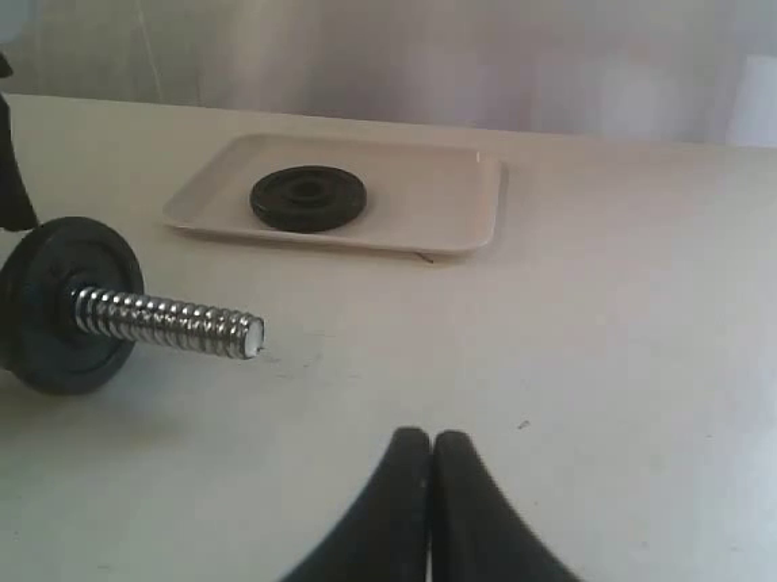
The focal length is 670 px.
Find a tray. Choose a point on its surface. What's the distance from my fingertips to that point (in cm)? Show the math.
Where the fingertips would meet: pixel (428, 470), depth ≈ 12.0 cm
Tray: pixel (421, 203), depth ≈ 55.3 cm
Forward = object depth - fingertip depth = 55.3 - 12.0 = 43.3 cm
Right of the fingertips ≈ -0.8 cm
Down from the fingertips ≈ -10.6 cm
Straight-line distance = √(forward² + right² + down²) = √(43.3² + (-0.8)² + (-10.6)²) = 44.6 cm
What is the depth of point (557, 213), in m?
0.54
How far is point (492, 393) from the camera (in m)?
0.36
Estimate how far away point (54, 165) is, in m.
0.62
